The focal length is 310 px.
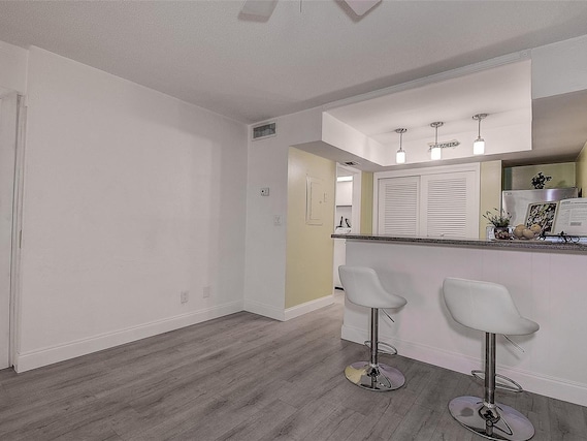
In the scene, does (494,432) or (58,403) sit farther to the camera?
(58,403)

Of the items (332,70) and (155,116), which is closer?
(332,70)

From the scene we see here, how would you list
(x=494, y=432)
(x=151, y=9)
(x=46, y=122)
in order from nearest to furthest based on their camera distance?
1. (x=494, y=432)
2. (x=151, y=9)
3. (x=46, y=122)

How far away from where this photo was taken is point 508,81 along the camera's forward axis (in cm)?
281

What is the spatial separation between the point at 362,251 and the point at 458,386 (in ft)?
4.61

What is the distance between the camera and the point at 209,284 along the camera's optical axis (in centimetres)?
396

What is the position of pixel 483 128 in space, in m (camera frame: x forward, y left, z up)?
(4.08, -2.57, 1.24)

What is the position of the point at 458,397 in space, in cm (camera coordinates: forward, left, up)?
(217, -118, -126)

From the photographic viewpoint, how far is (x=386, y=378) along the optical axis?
94.7 inches

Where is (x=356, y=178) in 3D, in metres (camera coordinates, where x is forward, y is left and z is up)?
(5.44, -1.12, 0.75)

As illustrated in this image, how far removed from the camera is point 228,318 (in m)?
4.01

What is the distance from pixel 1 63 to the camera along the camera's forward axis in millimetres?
2554

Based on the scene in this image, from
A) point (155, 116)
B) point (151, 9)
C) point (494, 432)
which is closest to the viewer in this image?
point (494, 432)

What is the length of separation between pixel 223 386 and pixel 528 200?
179 inches

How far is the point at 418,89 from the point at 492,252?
1.70 meters

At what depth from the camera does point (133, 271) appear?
3258 millimetres

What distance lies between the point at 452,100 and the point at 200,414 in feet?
12.0

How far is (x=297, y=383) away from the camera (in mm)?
2393

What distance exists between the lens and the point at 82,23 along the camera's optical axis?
2.30 m

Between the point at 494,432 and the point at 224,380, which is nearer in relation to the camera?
the point at 494,432

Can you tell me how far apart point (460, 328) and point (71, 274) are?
3.44 metres

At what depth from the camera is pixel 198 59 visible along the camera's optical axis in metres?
2.72

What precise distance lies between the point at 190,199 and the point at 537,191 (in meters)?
4.69
